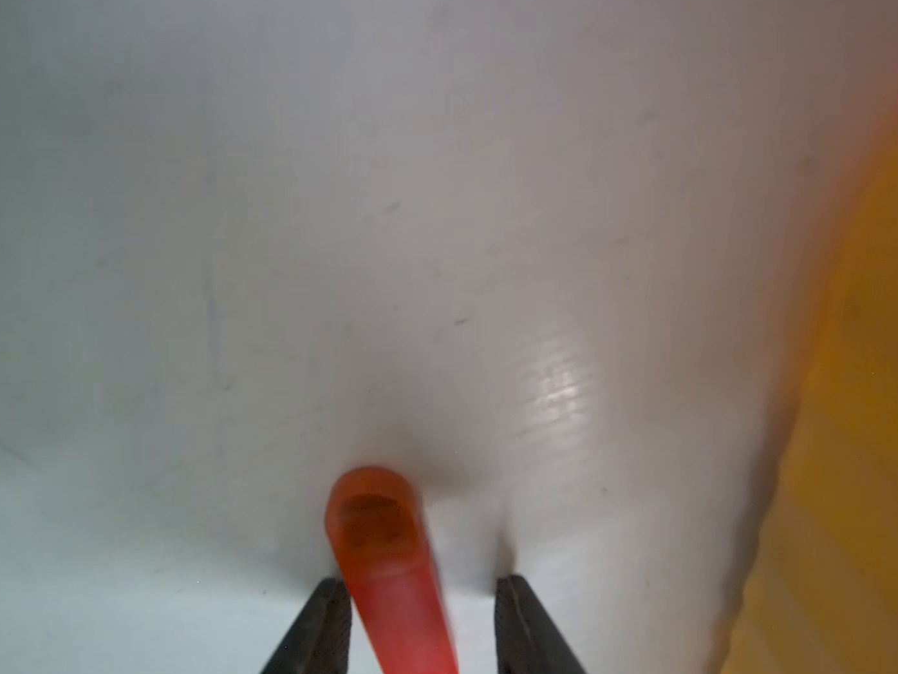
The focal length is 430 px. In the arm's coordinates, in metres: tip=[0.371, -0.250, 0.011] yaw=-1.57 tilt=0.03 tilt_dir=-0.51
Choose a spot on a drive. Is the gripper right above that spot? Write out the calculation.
Drive: at (389, 585)
Spot straight below the gripper: (428, 598)
Error right in the image ≈ -0.008 m
Error up in the image ≈ 0.012 m
Image right, in the arm's axes = (cos(yaw), sin(yaw)) = (cos(-1.57), sin(-1.57)) = (0.001, -1.000)
Image up, in the arm's axes = (-sin(yaw), cos(yaw)) = (1.000, 0.001)
Move = error right × image right + error up × image up = -0.008 × (0.001, -1.000) + 0.012 × (1.000, 0.001) = (0.012, 0.008) m
Goal = tip + move = (0.371, -0.250) + (0.012, 0.008) = (0.383, -0.242) m
Length of the move = √(0.012² + 0.008²) = 0.014 m
Lined up (within 0.02 m)? 0.014 < 0.02, so yes
